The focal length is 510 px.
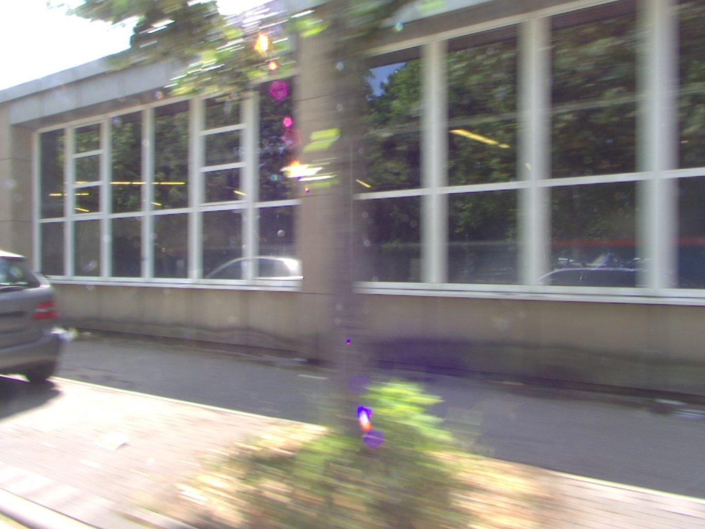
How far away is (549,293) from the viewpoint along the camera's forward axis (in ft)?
19.2

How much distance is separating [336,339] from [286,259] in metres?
2.45

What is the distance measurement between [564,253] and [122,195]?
35095 millimetres

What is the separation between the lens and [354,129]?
9.97 feet

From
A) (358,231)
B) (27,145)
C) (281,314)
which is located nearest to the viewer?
(358,231)

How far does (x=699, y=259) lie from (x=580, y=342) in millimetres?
1337

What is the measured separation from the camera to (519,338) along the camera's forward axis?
5820 millimetres

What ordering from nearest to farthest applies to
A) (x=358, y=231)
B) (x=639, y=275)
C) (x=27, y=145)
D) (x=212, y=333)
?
(x=358, y=231) < (x=639, y=275) < (x=212, y=333) < (x=27, y=145)

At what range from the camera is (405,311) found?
6.44 meters

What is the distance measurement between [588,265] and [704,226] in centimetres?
107

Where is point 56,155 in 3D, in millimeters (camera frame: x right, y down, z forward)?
(-6730, -2364, 11117)

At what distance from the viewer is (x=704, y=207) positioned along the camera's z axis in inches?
204

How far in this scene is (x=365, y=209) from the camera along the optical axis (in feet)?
10.4

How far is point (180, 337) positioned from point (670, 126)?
7.27 meters

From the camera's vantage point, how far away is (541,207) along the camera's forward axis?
19.3 ft

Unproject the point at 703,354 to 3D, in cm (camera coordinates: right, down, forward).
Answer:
(334, 82, 506)

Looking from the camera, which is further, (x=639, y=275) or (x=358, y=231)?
(x=639, y=275)

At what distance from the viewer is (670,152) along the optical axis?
5301 mm

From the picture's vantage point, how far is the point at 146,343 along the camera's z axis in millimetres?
8510

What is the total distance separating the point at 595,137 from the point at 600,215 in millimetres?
16358

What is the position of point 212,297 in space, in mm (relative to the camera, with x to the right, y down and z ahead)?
(-2242, 505, 7995)

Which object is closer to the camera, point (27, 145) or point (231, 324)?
point (231, 324)

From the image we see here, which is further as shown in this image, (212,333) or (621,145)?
(621,145)
